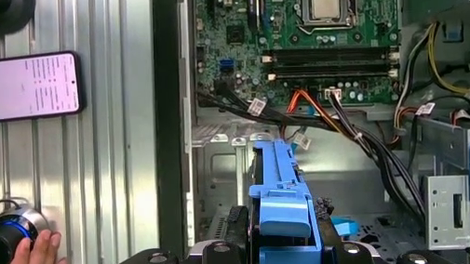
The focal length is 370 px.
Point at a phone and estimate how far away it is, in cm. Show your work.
Pixel: (38, 85)
Edge pixels: (16, 57), (23, 118)
Apparent size = √((23 − 16)² + (118 − 57)²) = 61 px
Actual size ≈ 7.7 cm
Distance from the camera = focal length × actual size / apparent size = 370 × 7.7 / 61 = 46.7 cm
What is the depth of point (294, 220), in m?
0.122
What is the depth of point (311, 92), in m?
0.430
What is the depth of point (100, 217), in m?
0.472
